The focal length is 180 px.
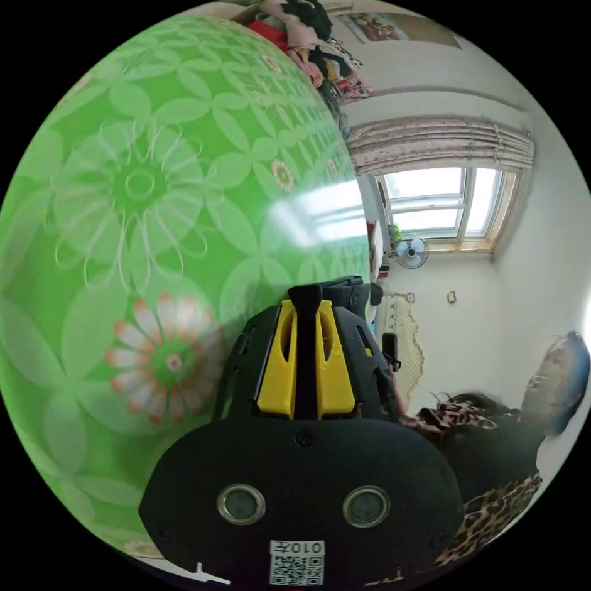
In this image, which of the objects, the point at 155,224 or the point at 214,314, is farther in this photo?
the point at 214,314

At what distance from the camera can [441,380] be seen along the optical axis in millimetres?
2149

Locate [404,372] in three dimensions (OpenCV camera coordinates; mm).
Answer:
(1899, 1329, 2550)

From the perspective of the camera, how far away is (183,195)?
3.93 inches

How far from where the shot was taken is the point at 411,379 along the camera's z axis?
2.441 metres

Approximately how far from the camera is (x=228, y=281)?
0.135m

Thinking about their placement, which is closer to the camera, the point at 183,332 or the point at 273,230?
the point at 183,332

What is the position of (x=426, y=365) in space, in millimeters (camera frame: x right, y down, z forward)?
(2264, 1182, 2403)

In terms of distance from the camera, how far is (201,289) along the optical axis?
0.114 meters

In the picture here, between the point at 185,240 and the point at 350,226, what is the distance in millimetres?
484

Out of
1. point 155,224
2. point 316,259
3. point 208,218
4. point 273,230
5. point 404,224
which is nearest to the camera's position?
point 155,224

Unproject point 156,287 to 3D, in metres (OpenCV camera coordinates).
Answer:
(-0.083, -0.005, 0.087)

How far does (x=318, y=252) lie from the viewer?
0.284 metres

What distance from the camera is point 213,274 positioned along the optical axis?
0.123 m

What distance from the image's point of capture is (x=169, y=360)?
0.294ft

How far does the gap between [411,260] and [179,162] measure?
3120 millimetres

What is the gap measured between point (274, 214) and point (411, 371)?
3382mm

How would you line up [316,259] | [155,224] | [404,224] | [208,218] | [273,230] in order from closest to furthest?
1. [155,224]
2. [208,218]
3. [273,230]
4. [316,259]
5. [404,224]

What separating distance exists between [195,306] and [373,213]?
9.867ft

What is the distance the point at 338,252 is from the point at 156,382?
37.4 centimetres

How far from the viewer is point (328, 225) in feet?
1.094

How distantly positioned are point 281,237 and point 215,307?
115mm

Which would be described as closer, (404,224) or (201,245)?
(201,245)
